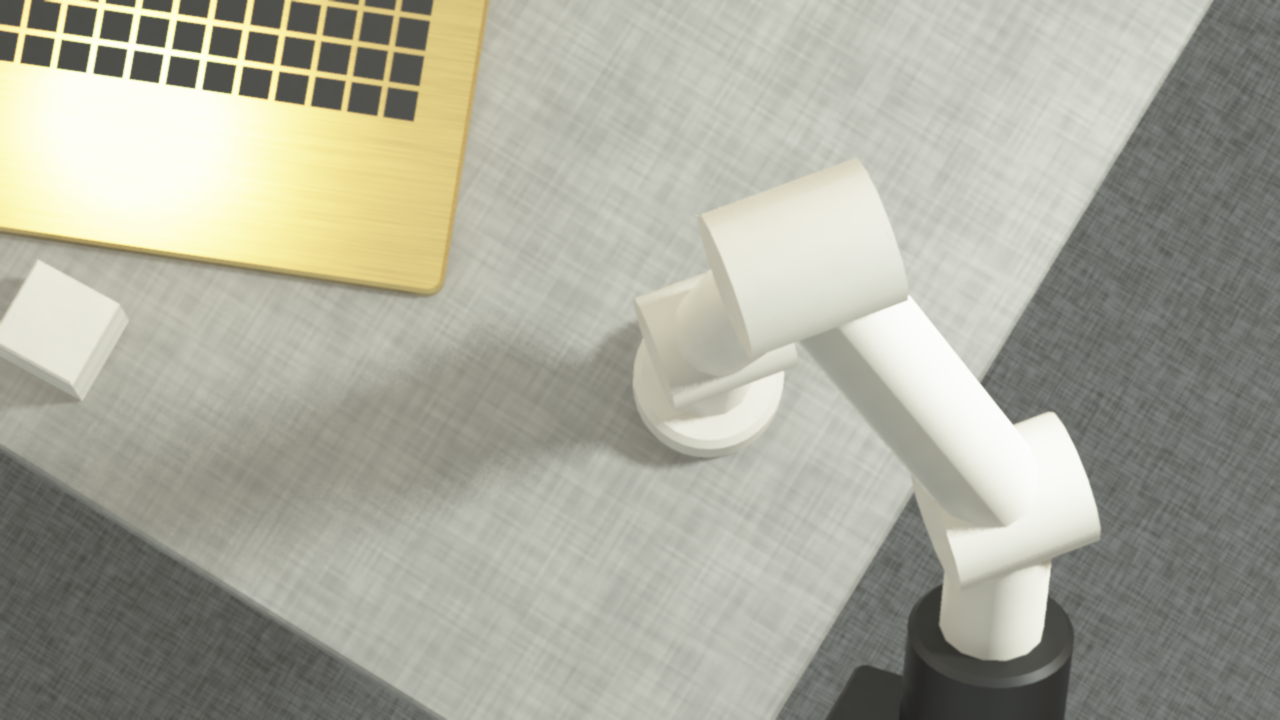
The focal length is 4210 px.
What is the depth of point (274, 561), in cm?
214.1
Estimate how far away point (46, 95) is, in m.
2.171
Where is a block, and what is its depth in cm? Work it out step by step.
Pixel: (60, 330)
Edge pixels: (11, 303), (107, 356)
Size in pixels = √((107 - 11)² + (356 - 303)²) = 110 px
Actual size ≈ 5.6 cm
Depth = focal length · actual size / size in pixels = 4210 · 5.6 / 110 = 214.3 cm
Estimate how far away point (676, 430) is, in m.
2.120
